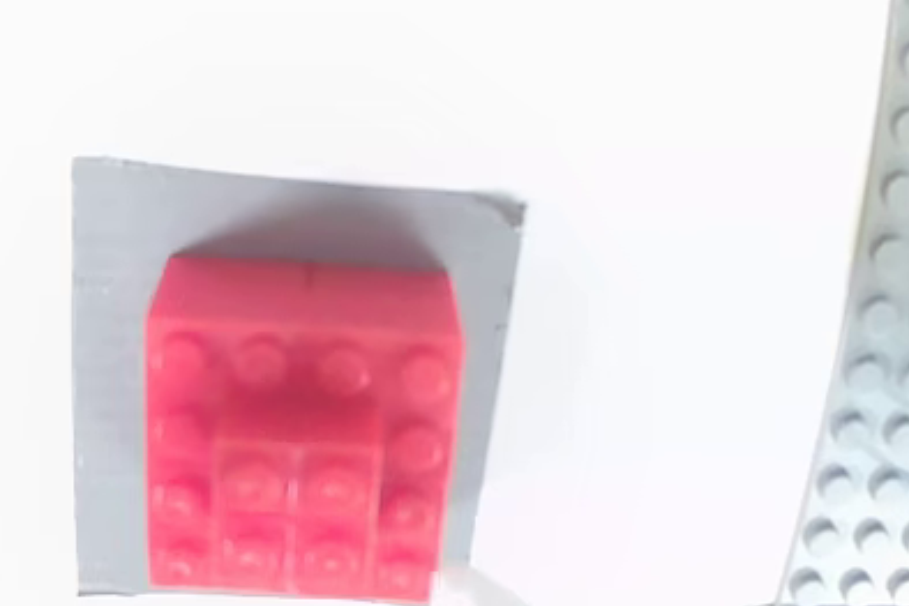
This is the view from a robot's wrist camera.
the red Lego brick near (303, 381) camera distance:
12.6 cm
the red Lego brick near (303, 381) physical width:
3.1 cm
